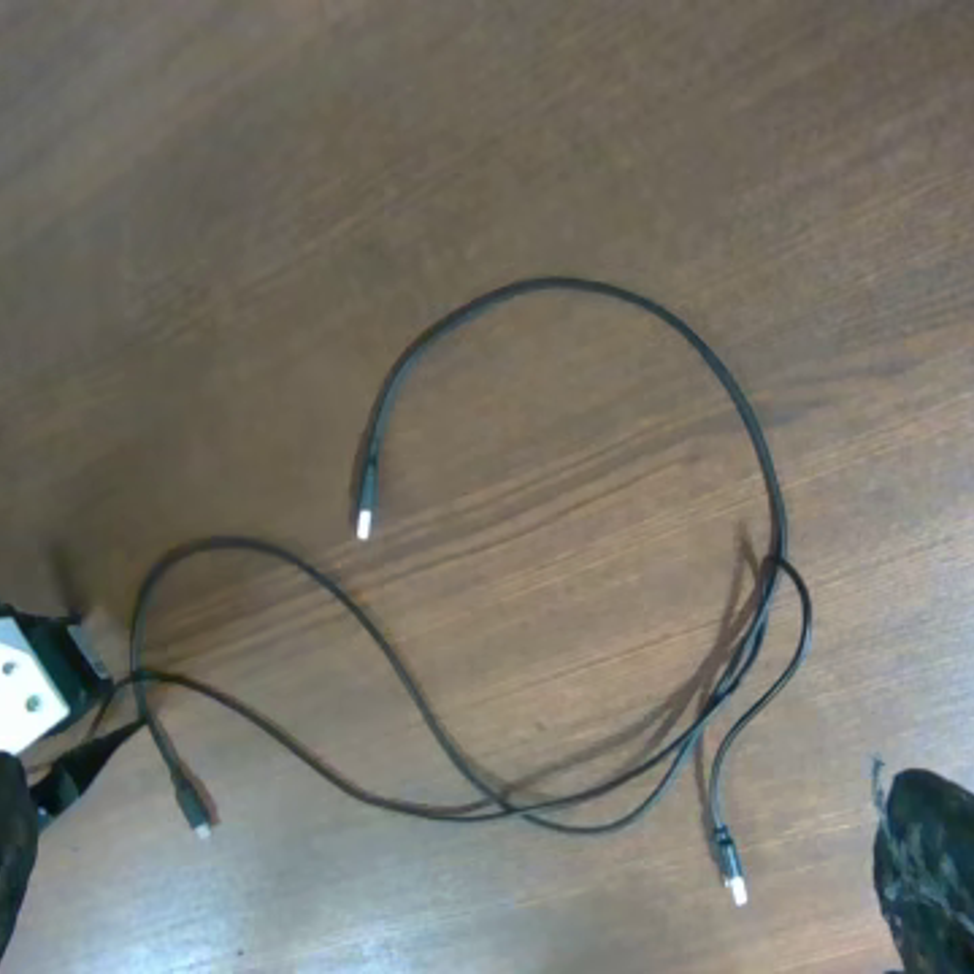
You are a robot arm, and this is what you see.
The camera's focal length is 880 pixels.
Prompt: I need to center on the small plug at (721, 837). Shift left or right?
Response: right

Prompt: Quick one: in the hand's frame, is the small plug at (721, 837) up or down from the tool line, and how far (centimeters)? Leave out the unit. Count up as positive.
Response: -25.4

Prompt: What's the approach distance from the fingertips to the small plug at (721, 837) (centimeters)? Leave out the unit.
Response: 23.8

